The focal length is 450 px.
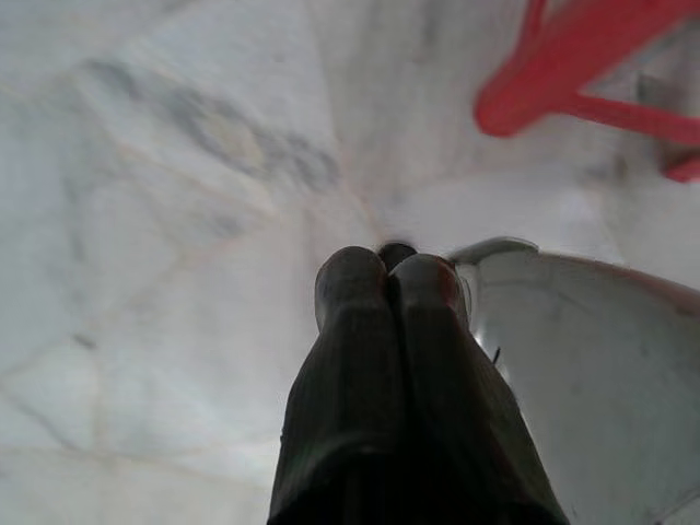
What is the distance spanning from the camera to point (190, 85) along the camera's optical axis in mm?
624

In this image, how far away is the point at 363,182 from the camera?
0.63m

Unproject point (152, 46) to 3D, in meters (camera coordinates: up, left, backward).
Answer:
(0.307, 0.283, -0.623)

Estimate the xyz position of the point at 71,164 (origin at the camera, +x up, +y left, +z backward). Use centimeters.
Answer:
(13.9, 39.9, -62.5)

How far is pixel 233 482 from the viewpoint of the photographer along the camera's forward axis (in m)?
0.63

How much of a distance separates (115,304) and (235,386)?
207mm

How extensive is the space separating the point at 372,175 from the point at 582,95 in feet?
0.90

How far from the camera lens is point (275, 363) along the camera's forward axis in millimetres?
630

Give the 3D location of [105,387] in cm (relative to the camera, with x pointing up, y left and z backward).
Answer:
(-17.9, 35.3, -63.0)

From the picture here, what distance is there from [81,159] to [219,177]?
199 mm

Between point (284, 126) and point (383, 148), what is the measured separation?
0.467 ft

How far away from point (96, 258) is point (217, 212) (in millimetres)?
184

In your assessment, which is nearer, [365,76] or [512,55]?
[512,55]

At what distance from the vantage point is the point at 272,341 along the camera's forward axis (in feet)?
2.06

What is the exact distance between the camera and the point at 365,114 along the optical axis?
625 mm

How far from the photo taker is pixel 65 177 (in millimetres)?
625

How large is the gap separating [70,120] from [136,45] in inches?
5.60

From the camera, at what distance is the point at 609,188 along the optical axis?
636 millimetres

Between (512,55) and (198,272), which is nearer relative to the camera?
(512,55)

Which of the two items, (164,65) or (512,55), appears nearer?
(512,55)

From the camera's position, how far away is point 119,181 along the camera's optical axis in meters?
0.62
